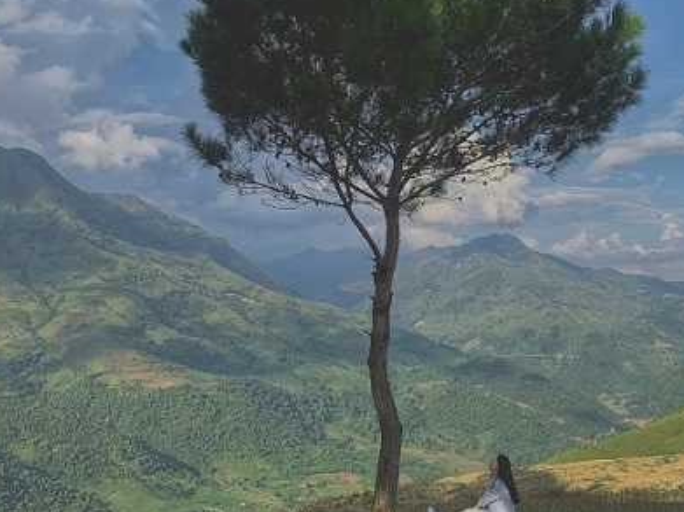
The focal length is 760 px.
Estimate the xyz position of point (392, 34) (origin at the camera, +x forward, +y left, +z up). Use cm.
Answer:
(1575, -107, 469)

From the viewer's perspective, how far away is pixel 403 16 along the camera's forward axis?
15509 millimetres

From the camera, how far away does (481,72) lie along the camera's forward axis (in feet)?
61.7

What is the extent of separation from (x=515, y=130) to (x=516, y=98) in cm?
98

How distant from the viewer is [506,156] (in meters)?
20.7

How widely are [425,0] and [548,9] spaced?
4.26 m

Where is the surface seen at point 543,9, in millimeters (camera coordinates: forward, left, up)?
(18174, -4952, 6091)

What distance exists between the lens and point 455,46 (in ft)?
57.2

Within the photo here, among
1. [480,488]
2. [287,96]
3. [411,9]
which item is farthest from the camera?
[480,488]

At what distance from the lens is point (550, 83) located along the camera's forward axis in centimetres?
1941

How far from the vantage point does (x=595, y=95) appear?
20.0m

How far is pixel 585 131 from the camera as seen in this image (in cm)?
2076

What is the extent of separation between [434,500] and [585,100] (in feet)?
53.9

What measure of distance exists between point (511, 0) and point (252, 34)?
20.2 ft

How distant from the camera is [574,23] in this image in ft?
61.8

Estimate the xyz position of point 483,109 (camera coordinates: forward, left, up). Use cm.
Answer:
(1956, -371, 387)

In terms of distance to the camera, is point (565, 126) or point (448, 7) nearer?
point (448, 7)

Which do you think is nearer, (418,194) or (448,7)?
(448,7)

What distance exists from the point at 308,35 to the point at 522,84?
5745 mm

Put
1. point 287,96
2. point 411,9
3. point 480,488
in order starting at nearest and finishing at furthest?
point 411,9 < point 287,96 < point 480,488

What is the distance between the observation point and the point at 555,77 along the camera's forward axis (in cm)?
1933

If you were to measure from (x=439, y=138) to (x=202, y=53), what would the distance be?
21.1 ft

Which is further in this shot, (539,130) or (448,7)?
(539,130)
